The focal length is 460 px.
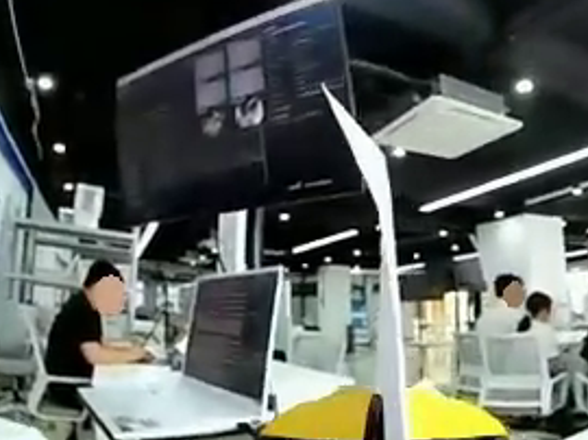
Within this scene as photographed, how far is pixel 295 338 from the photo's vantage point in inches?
152.12

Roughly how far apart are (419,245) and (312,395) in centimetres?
364.5

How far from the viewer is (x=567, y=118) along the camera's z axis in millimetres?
3601

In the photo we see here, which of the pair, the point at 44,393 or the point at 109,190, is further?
the point at 109,190

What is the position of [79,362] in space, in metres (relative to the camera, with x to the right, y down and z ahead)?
(-1.188, 0.776, 2.221)

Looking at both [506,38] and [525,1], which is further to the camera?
[506,38]

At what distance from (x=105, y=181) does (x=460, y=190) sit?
14.737 ft

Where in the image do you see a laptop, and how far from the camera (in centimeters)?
(194,364), 92.3 centimeters

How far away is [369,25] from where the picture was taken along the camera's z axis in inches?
110.74

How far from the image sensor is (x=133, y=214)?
100.1 cm

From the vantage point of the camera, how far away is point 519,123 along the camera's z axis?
10.602 feet

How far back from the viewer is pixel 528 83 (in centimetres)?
289.8

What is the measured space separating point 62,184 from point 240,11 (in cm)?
426.4

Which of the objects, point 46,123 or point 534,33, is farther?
point 46,123

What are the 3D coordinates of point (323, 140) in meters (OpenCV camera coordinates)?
(0.047, -0.129, 0.739)

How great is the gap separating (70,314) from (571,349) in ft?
10.992

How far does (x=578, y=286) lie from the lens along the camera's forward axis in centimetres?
540.2

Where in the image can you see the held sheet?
(390,330)

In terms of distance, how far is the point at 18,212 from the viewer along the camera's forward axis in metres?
4.545
